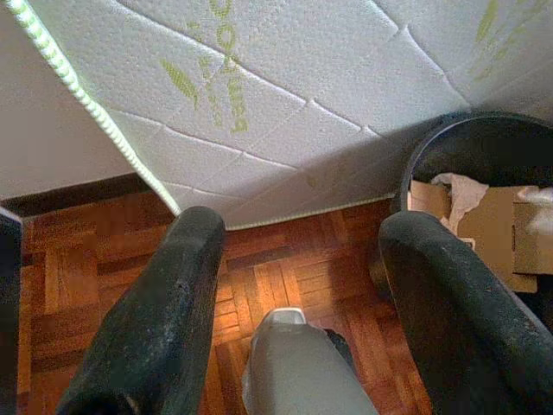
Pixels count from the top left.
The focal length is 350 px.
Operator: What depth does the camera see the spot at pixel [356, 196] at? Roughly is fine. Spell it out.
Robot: Sixty-eight centimetres
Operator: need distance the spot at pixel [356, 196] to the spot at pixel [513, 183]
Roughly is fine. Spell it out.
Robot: Twenty-five centimetres
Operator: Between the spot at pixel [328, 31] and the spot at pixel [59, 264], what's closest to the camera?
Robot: The spot at pixel [328, 31]
